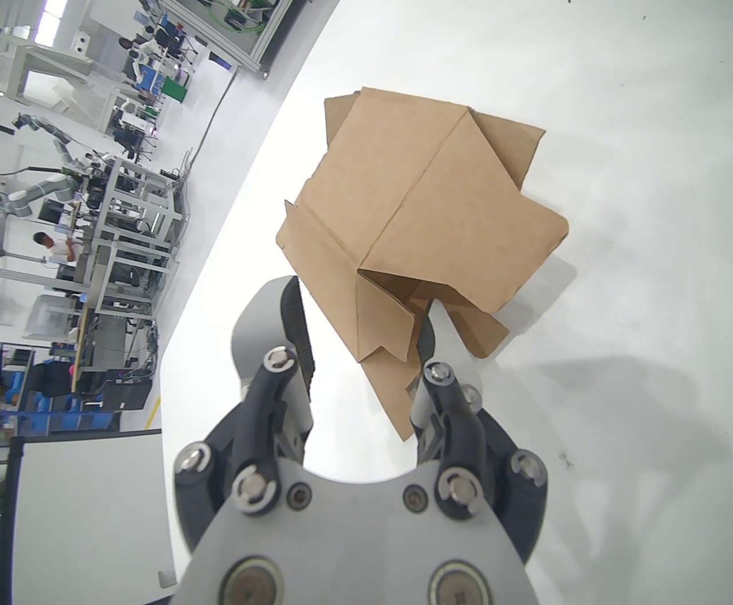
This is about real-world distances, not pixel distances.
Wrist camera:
What distance is there between the spot at (394, 32) and the spot at (624, 520)?
Answer:
About 35.7 centimeters
Please compute the straight-line distance between the spot at (86, 502) and the spot at (201, 184).
Answer:
About 329.3 centimeters
Order the spot at (639, 256) and the spot at (160, 327) by distance to the camera: which is closest?
Answer:
The spot at (639, 256)
Which sits closer to the camera, the spot at (624, 520) or the spot at (394, 32), in this frame?
Answer:
The spot at (624, 520)
